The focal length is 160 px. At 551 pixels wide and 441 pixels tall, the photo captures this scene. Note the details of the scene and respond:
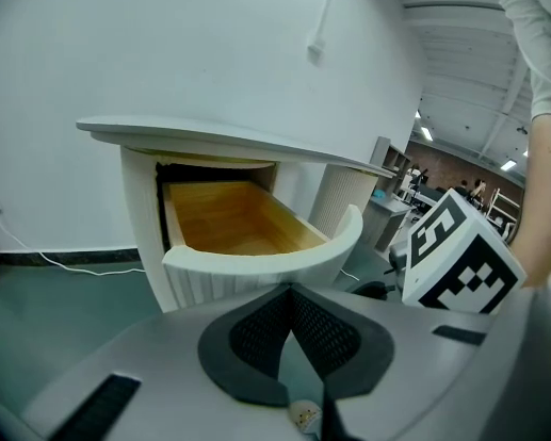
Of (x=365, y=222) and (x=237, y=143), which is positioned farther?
(x=365, y=222)

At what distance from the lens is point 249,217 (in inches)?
16.29

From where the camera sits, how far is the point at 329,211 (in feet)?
2.65

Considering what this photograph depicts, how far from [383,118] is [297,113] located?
1.00m

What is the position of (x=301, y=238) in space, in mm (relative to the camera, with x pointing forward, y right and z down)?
(302, 48, 34)

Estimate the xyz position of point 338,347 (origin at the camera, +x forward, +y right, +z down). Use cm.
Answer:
(6.6, 3.0, 6.4)

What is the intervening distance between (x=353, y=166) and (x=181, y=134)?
0.49 m

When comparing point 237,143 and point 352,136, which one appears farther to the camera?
point 352,136

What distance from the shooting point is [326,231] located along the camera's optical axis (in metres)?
0.87

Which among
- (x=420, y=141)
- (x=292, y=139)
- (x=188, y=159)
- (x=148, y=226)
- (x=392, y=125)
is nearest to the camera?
(x=188, y=159)

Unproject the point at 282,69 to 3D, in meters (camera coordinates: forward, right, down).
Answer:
(0.599, 0.027, -0.743)

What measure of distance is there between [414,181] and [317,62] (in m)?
1.81

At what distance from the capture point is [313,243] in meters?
0.28

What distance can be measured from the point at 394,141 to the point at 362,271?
1.48 m

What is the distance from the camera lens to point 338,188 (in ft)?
2.41

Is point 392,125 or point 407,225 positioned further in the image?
point 407,225

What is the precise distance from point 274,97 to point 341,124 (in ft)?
1.81

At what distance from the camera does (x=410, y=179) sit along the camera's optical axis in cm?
292.6

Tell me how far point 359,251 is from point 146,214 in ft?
5.03

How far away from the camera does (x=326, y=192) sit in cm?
78.8

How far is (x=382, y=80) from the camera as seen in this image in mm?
882

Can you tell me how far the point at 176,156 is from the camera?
8.30 inches

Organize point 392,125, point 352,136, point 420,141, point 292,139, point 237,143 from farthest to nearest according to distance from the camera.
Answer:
point 420,141 → point 392,125 → point 352,136 → point 292,139 → point 237,143
